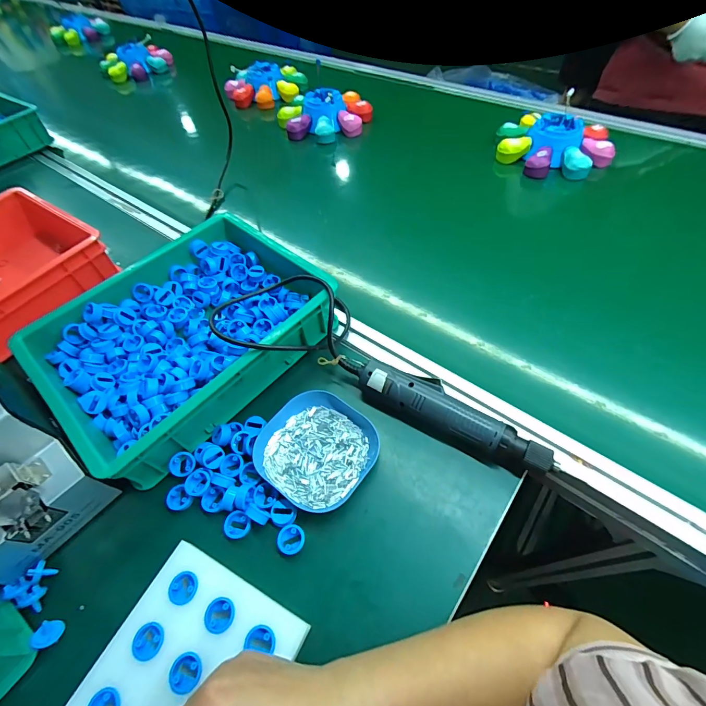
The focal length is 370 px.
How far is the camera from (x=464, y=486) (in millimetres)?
405

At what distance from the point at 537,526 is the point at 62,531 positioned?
976 millimetres

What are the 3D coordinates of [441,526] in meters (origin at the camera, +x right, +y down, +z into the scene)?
(0.092, 0.181, 0.386)

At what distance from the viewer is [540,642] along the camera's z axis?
26.8cm

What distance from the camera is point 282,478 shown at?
0.418 metres

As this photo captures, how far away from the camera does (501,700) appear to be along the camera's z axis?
9.76 inches

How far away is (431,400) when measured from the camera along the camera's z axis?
424mm

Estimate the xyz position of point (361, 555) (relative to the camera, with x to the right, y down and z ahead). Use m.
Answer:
(0.008, 0.204, 0.373)

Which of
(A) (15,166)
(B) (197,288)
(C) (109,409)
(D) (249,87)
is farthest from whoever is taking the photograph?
(D) (249,87)

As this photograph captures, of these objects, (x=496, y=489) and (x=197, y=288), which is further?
(x=197, y=288)

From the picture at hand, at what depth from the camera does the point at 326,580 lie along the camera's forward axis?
1.209 ft

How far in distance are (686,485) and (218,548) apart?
2026 mm

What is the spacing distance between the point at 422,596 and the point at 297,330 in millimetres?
322

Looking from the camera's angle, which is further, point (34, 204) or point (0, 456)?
point (34, 204)

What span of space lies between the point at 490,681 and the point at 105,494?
1.342 feet

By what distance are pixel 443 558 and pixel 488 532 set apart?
0.052 m

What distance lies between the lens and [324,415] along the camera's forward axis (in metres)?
0.460

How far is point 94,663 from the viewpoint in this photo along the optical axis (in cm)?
32.7

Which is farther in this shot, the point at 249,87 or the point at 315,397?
the point at 249,87

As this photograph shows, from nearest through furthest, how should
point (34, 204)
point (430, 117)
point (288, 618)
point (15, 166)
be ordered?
point (288, 618)
point (34, 204)
point (15, 166)
point (430, 117)

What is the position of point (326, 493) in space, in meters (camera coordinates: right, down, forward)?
(-0.029, 0.152, 0.403)

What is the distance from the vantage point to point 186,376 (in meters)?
0.454

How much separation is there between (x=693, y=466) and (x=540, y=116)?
5.118ft
